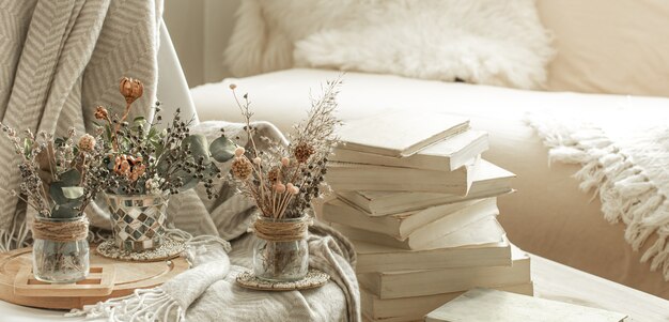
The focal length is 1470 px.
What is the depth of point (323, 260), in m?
2.105
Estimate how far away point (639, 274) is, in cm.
277.7
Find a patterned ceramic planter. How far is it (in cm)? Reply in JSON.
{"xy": [138, 220], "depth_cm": 211.9}
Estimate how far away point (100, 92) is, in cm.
230.8
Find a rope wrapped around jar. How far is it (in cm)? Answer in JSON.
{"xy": [281, 228], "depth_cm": 201.2}
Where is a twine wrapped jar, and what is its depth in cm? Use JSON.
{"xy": [281, 248], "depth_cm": 202.7}
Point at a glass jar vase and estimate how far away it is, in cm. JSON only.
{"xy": [60, 253], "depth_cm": 197.3}
